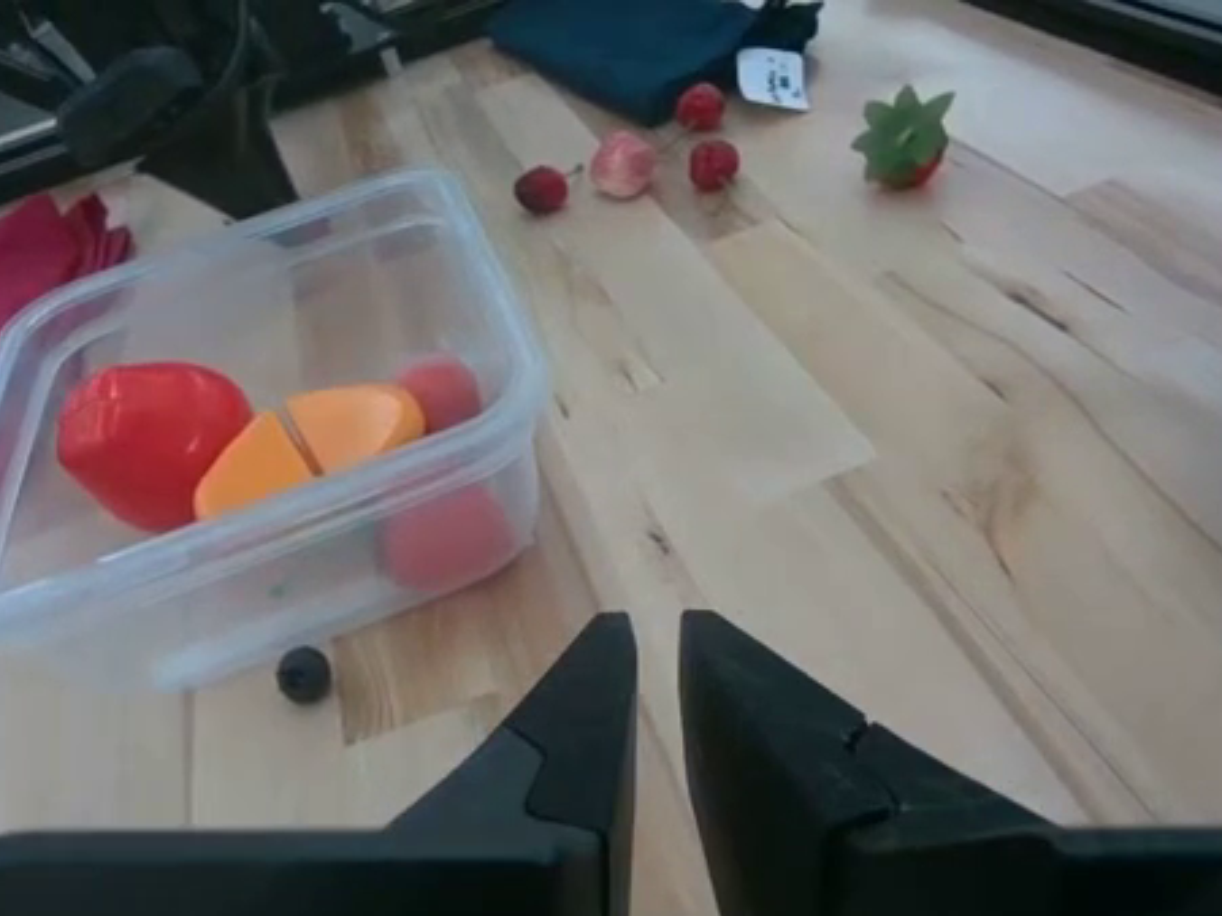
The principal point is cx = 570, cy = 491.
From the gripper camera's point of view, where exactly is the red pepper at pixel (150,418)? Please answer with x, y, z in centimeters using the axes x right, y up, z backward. (-13.4, 2.3, -27.9)
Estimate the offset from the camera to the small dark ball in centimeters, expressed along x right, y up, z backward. (-7.6, -5.2, -24.8)
